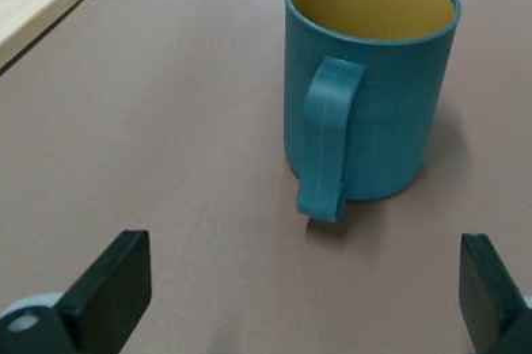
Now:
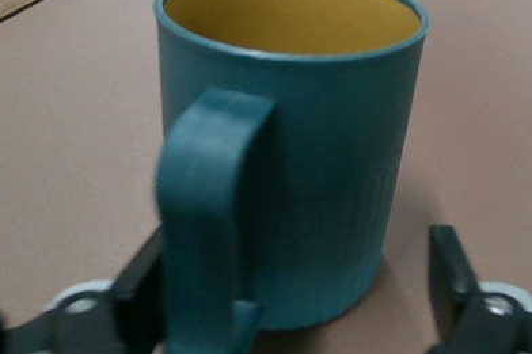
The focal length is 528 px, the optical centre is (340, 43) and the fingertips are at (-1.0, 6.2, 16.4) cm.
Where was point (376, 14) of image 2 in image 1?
[427, 2]
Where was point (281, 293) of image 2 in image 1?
[360, 178]
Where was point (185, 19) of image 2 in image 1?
[305, 9]
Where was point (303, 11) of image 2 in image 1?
out of view
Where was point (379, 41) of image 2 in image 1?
[429, 27]
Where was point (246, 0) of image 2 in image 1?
out of view
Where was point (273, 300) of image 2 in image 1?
[354, 181]
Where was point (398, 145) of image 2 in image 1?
[437, 93]
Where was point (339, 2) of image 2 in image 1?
out of view
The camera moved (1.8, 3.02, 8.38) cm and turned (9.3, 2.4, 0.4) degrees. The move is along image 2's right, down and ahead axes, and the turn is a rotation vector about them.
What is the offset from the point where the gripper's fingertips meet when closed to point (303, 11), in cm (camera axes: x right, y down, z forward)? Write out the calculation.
In image 1: out of view, so can't triangulate
Depth ≈ 19.2 cm
Right of the camera = (x − centre x) × depth ÷ focal length = (303 − 340) × 19.2 ÷ 528 = -1.3 cm
Down from the camera = (y − centre y) × depth ÷ focal length = (11 − 43) × 19.2 ÷ 528 = -1.2 cm
From the fingertips = (right, down, depth) − fingertips = (-1.3, -1.2, 19.2) − (-1.0, 6.2, 16.4) = (-0.3, -7.4, 2.8) cm
Would closing now pinch that exact spot? no
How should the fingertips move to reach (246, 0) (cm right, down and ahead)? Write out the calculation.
In image 1: out of view, so can't triangulate
Depth ≈ 18.4 cm
Right of the camera = (x − centre x) × depth ÷ focal length = (246 − 340) × 18.4 ÷ 528 = -3.3 cm
Down from the camera = (y − centre y) × depth ÷ focal length = (0 − 43) × 18.4 ÷ 528 = -1.5 cm
From the fingertips = (right, down, depth) − fingertips = (-3.3, -1.5, 18.4) − (-1.0, 6.2, 16.4) = (-2.3, -7.7, 2.0) cm
Would closing now pinch that exact spot? no
